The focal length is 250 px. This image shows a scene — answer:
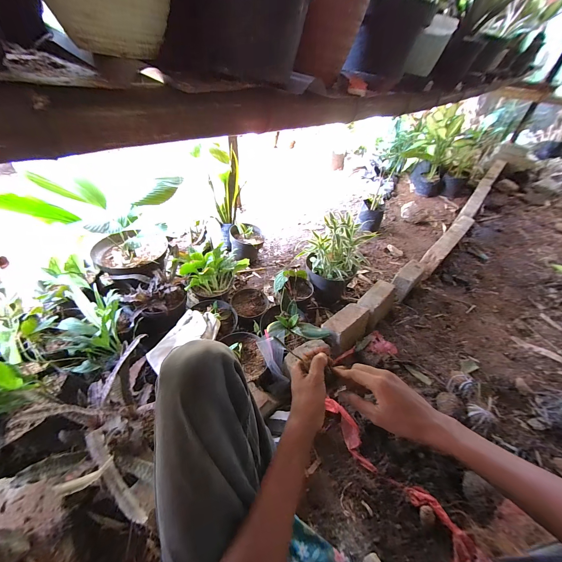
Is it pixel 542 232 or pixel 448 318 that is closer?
pixel 448 318

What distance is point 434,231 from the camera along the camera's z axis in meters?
1.692

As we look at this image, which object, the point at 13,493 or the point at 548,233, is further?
the point at 548,233

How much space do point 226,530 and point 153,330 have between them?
69.6cm

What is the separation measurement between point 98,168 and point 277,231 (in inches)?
37.27

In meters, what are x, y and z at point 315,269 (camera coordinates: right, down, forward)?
(0.149, -0.051, 1.067)

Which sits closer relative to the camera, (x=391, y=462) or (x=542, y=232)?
(x=391, y=462)

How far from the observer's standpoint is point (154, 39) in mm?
300

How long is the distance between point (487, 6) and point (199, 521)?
59.09 inches

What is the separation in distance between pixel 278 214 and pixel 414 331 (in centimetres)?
113.1

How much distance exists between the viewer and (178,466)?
307 millimetres

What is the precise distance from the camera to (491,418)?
727mm

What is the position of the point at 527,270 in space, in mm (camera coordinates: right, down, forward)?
(1365, -64, 1379)

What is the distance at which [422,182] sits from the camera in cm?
210.8

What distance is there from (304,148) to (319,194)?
935 mm

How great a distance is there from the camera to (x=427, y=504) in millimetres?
601

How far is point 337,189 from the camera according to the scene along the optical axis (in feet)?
7.117

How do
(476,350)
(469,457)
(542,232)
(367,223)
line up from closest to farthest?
(469,457) < (476,350) < (367,223) < (542,232)

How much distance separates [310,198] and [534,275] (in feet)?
4.629

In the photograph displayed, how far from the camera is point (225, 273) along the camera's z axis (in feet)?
3.317

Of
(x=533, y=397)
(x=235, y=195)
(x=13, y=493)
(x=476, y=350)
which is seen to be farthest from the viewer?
(x=235, y=195)

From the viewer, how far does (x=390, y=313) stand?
107.3cm

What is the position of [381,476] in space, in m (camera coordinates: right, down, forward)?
(0.254, 0.493, 0.633)
